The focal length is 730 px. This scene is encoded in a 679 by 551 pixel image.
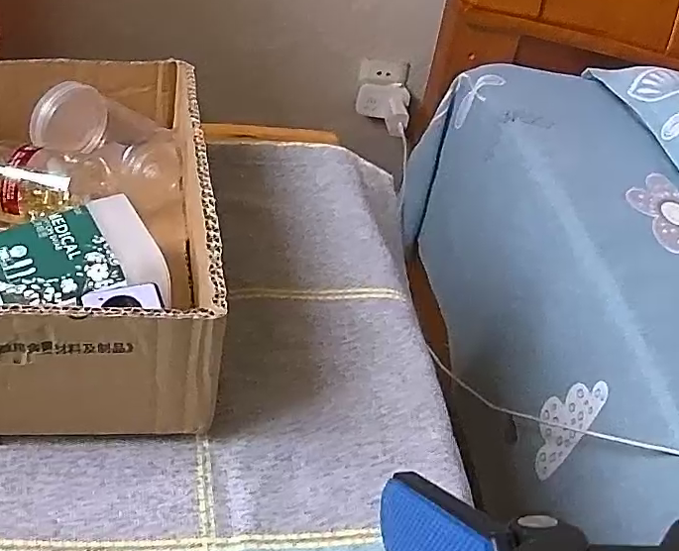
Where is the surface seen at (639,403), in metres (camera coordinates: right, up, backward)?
(0.267, -0.105, -0.600)

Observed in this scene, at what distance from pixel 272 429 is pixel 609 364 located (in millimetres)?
424

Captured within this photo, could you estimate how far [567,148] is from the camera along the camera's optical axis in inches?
34.22

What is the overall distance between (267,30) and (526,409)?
71.7 cm

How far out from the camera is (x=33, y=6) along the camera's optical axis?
101.9 centimetres

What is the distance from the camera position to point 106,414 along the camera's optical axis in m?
0.292

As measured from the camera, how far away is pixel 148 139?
0.447 meters

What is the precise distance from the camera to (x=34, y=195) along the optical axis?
0.355 metres

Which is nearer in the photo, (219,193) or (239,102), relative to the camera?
(219,193)

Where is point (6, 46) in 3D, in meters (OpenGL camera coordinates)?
(-0.511, 0.374, -1.047)

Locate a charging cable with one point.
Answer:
[654,445]

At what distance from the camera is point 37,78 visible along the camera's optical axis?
0.428 m

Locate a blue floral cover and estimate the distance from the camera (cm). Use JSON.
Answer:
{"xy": [668, 317], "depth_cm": 66.5}

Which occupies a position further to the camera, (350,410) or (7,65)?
(7,65)

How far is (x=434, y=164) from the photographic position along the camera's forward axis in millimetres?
1082

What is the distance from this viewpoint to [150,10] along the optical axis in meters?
1.071

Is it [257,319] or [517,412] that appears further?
[517,412]

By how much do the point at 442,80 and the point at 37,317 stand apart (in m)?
0.916

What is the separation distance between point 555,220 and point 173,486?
22.74 inches
